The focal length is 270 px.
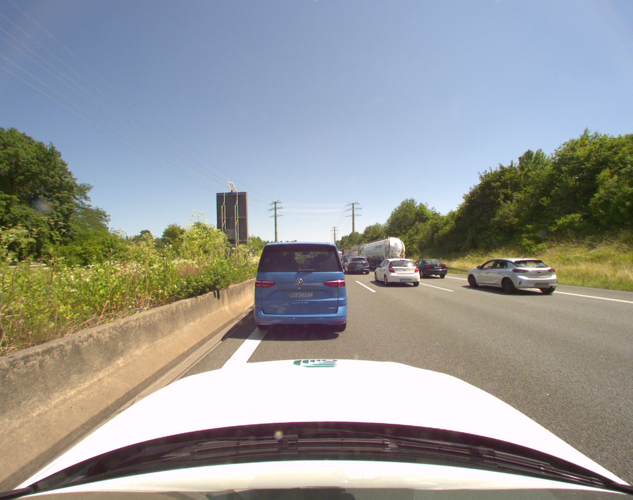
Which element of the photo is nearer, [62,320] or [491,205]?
[62,320]

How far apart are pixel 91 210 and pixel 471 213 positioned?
71.0m

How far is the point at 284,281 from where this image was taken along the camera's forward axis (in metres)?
5.08

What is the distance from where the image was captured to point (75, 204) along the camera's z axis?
47368 millimetres

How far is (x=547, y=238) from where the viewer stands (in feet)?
80.5

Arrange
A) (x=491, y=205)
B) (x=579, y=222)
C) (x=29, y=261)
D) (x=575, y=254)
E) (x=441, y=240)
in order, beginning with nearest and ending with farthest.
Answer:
(x=29, y=261), (x=575, y=254), (x=579, y=222), (x=491, y=205), (x=441, y=240)

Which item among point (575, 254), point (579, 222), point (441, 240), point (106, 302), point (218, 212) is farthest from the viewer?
point (441, 240)

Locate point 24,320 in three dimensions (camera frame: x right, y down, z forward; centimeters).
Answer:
(-288, 69, 262)

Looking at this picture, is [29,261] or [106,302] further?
[106,302]

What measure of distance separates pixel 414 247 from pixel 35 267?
191 feet

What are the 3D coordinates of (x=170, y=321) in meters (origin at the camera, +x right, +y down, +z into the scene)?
(-2.31, 1.11, 4.21)

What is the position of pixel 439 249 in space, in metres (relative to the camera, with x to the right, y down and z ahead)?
(19.69, -0.09, 44.22)

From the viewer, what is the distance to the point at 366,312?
24.9 feet

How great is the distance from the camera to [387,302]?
916cm

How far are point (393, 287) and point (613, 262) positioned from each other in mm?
14196

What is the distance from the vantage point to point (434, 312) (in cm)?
750

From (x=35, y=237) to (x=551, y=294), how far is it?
14.3 m

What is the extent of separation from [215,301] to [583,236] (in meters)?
27.9

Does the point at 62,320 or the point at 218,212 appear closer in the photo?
the point at 62,320

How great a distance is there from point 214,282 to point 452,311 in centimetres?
630

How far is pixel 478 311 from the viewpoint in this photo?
7583 millimetres

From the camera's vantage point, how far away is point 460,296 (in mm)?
10593

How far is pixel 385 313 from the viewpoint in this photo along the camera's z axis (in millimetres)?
7348
